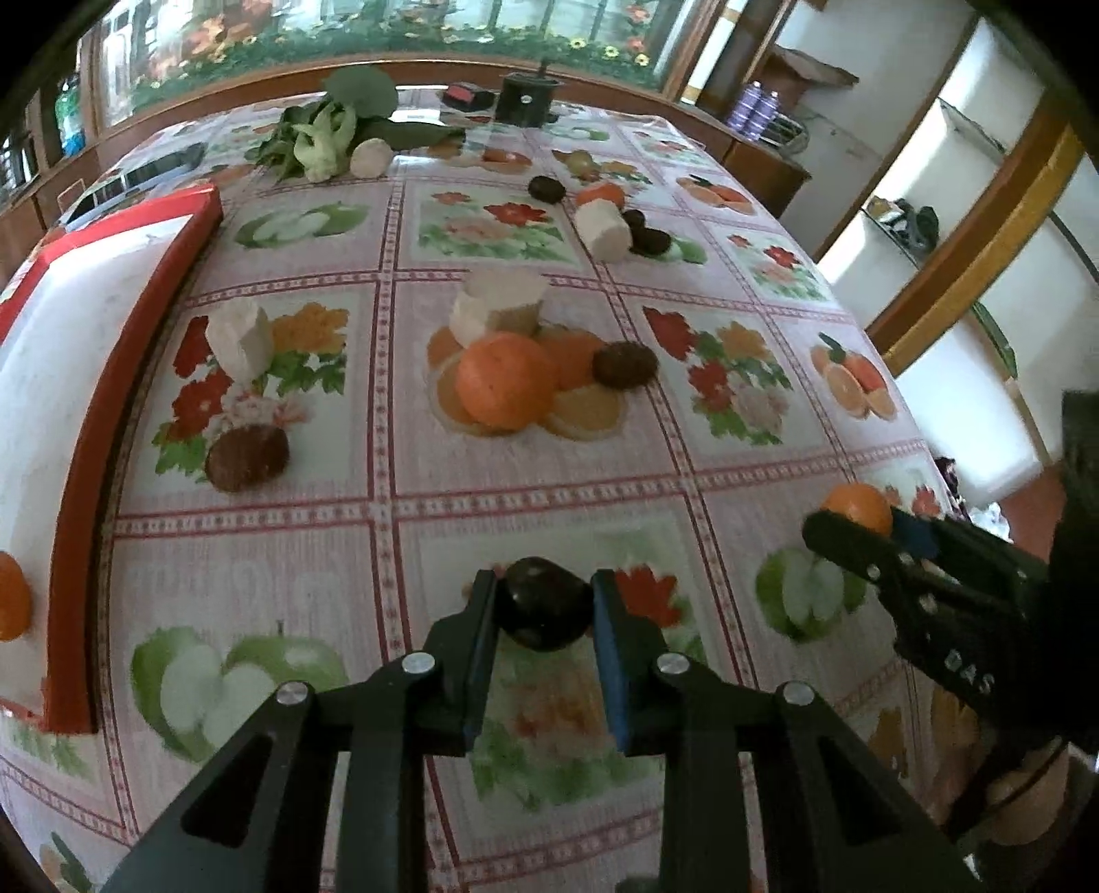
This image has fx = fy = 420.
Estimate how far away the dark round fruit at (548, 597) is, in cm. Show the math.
Physical span ~ 2.4 cm
Opposite edges: (524, 645), (563, 568)
Span in pixels = sqrt((563 - 524)**2 + (645 - 568)**2) = 86 px
Depth = focal length * physical span / span in pixels = 420 * 2.4 / 86 = 11.7 cm
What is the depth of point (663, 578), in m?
0.146
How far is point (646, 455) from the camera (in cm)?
17.0
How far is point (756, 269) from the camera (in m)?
0.277
